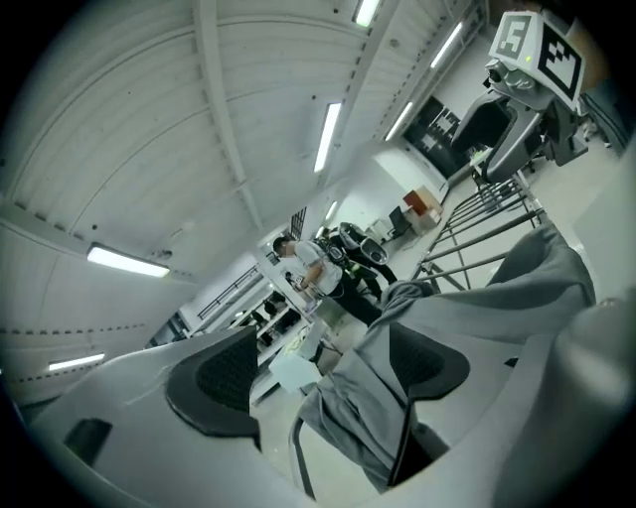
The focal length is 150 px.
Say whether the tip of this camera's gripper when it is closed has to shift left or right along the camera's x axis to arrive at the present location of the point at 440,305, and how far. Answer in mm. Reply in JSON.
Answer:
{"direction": "right", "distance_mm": 274}

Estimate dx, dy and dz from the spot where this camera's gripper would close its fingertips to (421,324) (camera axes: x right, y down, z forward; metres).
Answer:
(0.223, 0.114, 0.180)

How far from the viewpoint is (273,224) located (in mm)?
3485

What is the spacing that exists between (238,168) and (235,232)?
1693 millimetres

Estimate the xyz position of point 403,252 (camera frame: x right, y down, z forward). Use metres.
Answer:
(2.116, -0.003, 3.589)

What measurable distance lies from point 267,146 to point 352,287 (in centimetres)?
219.7

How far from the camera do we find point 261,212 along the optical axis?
309.7cm

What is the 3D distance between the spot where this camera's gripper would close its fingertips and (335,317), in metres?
3.62

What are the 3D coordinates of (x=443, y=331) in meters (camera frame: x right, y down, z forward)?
(0.239, 0.156, 0.227)

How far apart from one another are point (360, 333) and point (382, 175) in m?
3.86

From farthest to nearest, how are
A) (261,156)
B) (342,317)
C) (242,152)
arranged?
(342,317), (261,156), (242,152)

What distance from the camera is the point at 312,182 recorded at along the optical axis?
362.9cm

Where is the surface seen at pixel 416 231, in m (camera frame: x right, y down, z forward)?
(2.462, -0.543, 3.498)

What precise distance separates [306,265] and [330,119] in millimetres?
1892

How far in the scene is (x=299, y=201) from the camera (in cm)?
375.0

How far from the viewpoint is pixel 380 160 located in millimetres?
3572

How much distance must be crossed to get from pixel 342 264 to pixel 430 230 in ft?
9.36

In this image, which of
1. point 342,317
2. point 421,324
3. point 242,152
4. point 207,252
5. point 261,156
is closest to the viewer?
point 421,324

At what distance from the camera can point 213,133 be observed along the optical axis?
1.11 metres

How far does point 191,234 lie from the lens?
196.2 cm

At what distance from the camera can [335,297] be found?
1632mm

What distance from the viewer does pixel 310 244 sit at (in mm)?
1664

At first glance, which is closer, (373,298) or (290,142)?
(290,142)

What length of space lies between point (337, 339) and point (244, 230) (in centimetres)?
296.9

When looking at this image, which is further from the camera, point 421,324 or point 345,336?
point 345,336

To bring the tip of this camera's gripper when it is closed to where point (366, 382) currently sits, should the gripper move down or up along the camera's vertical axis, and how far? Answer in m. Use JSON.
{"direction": "down", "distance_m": 0.216}
